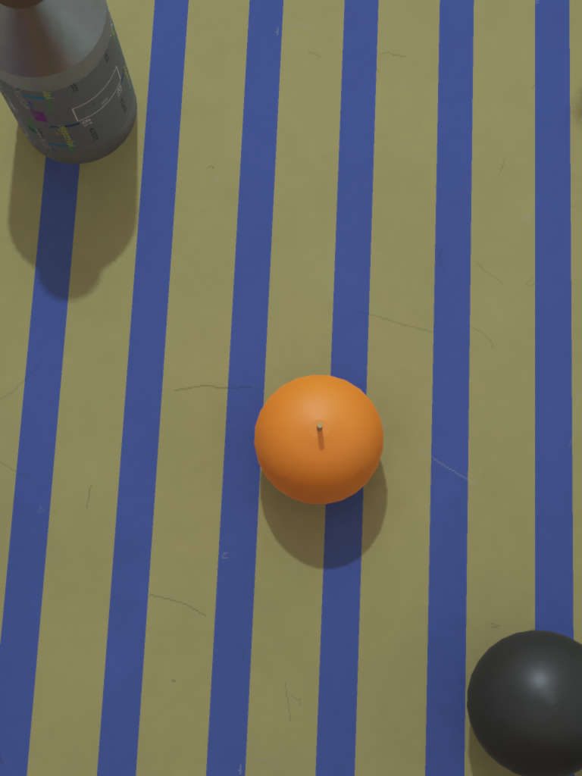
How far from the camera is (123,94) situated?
580 mm

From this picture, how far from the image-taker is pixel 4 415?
58.4 centimetres

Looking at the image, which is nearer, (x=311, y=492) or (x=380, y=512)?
(x=311, y=492)

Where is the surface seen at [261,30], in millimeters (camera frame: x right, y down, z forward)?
(-16, -193, 626)

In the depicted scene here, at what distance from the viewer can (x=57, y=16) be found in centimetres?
50.2

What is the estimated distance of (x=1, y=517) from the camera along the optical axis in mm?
574

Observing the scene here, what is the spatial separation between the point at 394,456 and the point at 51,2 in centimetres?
26.4

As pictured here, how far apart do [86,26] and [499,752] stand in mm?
366

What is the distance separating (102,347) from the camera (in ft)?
1.939

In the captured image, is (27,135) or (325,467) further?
(27,135)

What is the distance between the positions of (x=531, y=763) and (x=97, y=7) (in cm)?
38.1

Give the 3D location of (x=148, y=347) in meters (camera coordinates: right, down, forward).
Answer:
(-0.072, -0.021, 0.591)

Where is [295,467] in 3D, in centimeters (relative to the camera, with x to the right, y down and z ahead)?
(0.2, 3.6, 52.6)

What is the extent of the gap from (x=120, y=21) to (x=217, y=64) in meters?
0.059

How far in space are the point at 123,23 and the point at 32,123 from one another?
0.317ft

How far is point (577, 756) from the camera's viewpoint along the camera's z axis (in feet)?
1.622

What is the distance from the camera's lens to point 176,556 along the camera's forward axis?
0.569m

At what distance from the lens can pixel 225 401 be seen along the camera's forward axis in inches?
23.01

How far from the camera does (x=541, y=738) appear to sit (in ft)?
1.606

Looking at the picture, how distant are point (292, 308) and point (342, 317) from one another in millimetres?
26

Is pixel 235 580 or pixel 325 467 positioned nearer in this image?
pixel 325 467
